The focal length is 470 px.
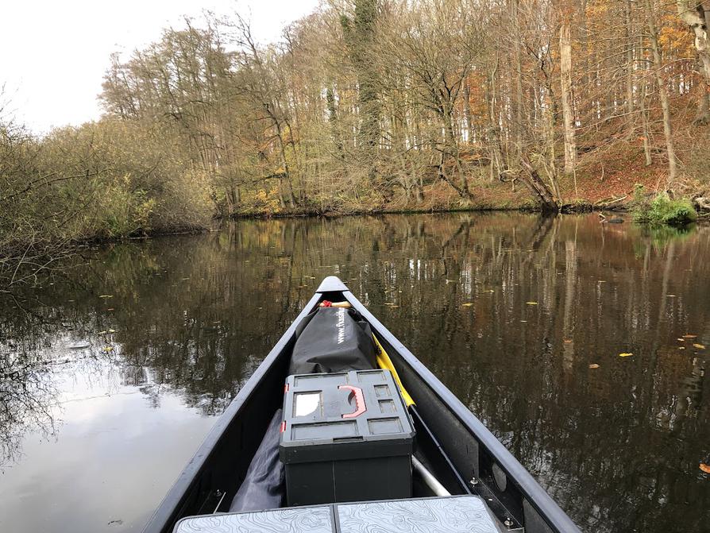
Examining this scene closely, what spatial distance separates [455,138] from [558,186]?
603cm

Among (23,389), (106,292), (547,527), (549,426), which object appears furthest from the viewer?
(106,292)

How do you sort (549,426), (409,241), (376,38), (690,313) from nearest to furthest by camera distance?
(549,426)
(690,313)
(409,241)
(376,38)

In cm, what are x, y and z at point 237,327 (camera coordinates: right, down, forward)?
(-150, 78, 599)

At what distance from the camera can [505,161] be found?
85.8ft

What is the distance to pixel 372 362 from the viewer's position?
318cm

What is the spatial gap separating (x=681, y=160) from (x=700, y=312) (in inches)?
681

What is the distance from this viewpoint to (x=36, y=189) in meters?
10.2

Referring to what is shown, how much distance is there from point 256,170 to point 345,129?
814 cm

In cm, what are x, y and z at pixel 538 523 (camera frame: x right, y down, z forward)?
(58, 81, 147)

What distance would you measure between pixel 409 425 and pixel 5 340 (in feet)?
20.3

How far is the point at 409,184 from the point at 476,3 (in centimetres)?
937

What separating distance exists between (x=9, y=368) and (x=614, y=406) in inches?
224

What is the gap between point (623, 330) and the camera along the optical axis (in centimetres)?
521

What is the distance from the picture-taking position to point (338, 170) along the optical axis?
2489 cm

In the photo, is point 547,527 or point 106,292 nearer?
point 547,527

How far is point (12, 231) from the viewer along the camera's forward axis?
935 cm

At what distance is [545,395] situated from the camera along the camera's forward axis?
145 inches

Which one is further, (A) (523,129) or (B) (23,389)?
(A) (523,129)

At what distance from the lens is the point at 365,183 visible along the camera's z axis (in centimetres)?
2697

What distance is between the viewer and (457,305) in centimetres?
656

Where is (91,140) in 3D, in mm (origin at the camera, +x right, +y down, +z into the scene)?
(-8468, -4062, 15047)

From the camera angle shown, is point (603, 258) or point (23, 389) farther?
point (603, 258)
